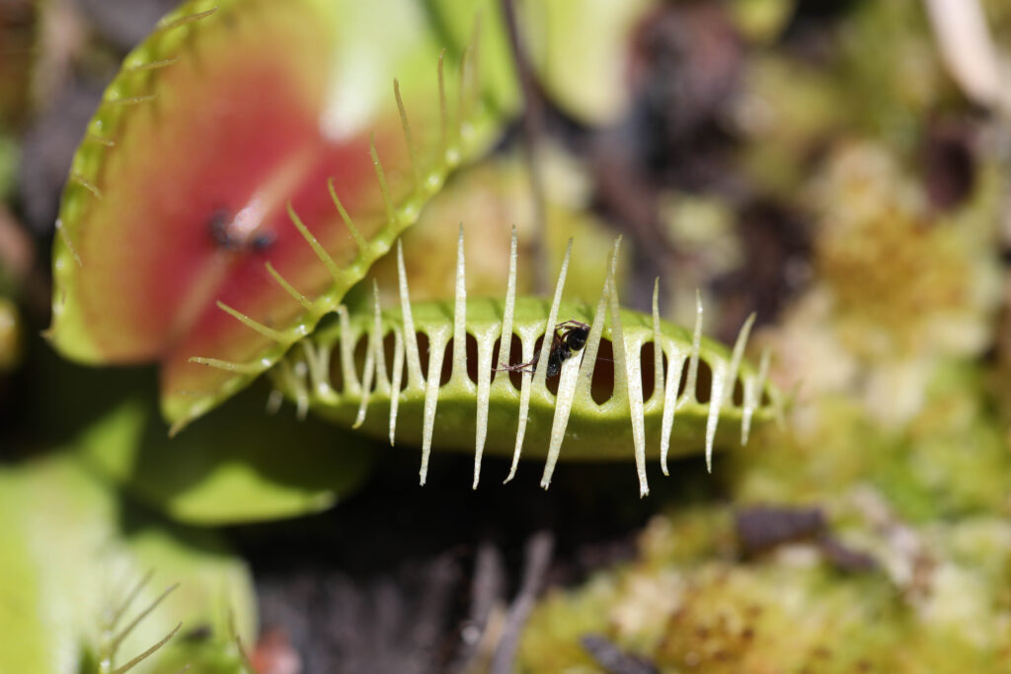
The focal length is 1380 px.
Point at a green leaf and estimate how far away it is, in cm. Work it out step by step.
Pixel: (227, 460)
Opposite edges: (78, 450), (367, 472)
Size in pixels = √((367 − 78)² + (472 − 450)²) = 290 px
Real size ≈ 1.4 cm
Depth = focal length × real size / size in pixels = 1380 × 1.4 / 290 = 6.7 cm
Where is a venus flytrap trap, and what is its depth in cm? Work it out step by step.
Pixel: (528, 398)
Opposite edges: (204, 362), (778, 398)
Size in pixels = √((778 − 204)² + (398 − 362)²) = 575 px
Real size ≈ 2.4 cm
Depth = focal length × real size / size in pixels = 1380 × 2.4 / 575 = 5.8 cm
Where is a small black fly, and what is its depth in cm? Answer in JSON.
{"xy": [559, 348], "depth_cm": 5.6}
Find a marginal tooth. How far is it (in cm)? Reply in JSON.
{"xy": [629, 388], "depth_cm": 5.4}
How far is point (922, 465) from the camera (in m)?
0.070
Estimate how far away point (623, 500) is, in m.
0.071
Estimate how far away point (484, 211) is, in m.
0.076
